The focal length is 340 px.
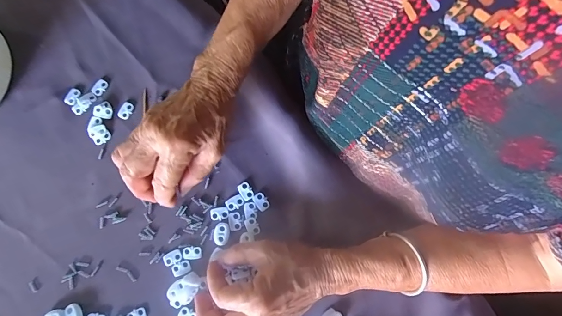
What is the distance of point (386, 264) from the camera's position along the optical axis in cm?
29.6

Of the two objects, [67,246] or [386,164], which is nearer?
[386,164]

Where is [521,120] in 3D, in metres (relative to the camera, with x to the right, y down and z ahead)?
(0.122, -0.019, 0.170)

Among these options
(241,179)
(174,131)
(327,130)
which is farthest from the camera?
(241,179)

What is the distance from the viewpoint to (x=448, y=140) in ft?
0.71

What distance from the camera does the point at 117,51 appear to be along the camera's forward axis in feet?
1.24

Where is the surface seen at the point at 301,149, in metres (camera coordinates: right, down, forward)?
(0.022, -0.009, 0.360)

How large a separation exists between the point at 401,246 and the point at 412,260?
17mm

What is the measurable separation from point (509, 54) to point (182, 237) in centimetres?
30.9

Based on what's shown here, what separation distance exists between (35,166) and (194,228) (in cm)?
18.4

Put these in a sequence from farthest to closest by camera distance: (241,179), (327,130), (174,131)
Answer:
1. (241,179)
2. (327,130)
3. (174,131)

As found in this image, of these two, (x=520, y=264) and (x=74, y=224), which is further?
(x=74, y=224)

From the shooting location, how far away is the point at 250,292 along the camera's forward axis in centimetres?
28.4

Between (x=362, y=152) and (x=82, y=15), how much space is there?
0.34m

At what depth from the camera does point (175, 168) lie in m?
0.28

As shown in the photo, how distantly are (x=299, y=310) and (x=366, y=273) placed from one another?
69mm

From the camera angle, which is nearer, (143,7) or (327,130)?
(327,130)

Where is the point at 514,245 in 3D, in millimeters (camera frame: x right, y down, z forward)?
(195, 73, 281)

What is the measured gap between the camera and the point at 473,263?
28.7 cm

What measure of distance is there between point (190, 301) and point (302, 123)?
8.48 inches

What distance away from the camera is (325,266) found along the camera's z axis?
29.8cm

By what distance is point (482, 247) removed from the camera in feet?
0.95

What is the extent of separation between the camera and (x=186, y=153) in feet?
0.91
